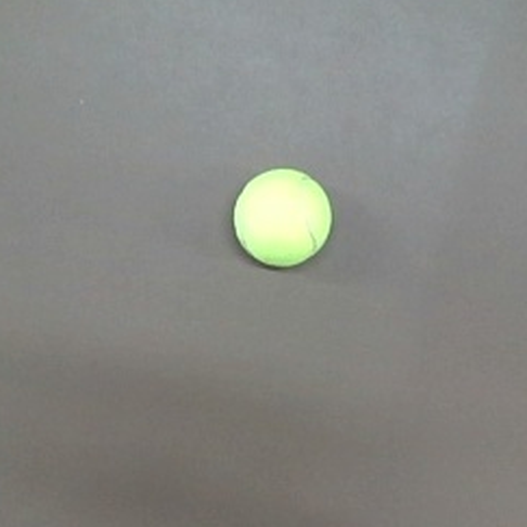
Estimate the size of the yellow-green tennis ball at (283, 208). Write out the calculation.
Actual size ≈ 6.5 cm
Edge pixels: (283, 170), (283, 267)
Size in the image = 267 - 170 = 97 px
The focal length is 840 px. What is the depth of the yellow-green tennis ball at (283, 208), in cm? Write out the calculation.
Distance = focal length × actual size / size in the image = 840 × 6.5 / 97 = 56.3 cm
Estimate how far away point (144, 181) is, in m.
0.607
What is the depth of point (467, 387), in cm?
64.3
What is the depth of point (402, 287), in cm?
62.6
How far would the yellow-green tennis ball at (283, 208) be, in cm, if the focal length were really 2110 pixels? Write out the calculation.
Distance = focal length × actual size / size in the image = 2110 × 6.5 / 97 = 141.4 cm
